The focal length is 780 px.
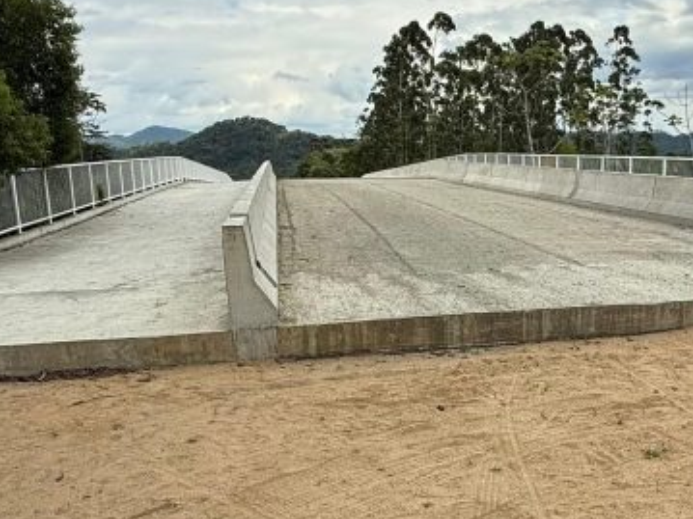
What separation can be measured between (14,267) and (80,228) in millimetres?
5318

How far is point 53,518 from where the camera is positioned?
3.97 m

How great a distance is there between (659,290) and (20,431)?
18.9 feet

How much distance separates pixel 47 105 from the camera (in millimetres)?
17469

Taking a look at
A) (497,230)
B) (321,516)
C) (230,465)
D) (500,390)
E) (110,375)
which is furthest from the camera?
(497,230)

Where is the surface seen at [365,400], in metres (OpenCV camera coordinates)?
(0.17, 1.00, 5.36)

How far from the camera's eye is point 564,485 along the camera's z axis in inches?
150

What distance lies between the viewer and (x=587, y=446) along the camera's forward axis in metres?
4.27

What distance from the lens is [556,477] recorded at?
3910mm

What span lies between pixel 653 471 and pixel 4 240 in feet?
40.7

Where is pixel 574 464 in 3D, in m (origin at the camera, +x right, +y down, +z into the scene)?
(1.28, 1.14, 4.06)

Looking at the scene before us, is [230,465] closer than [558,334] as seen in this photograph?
Yes

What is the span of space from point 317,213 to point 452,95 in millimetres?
65185

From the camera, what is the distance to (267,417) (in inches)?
202

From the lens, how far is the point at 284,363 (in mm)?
6390

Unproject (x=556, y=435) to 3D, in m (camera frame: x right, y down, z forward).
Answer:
(1.30, 1.07, 4.48)

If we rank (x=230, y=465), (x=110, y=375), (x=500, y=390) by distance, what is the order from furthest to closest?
(x=110, y=375)
(x=500, y=390)
(x=230, y=465)

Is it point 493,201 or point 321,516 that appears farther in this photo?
point 493,201

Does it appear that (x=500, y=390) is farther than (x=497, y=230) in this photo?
No

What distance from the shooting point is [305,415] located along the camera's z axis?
5.12 metres

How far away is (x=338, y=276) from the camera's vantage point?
910cm

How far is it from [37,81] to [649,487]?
52.7 ft

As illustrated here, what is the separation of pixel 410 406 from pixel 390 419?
0.28 metres
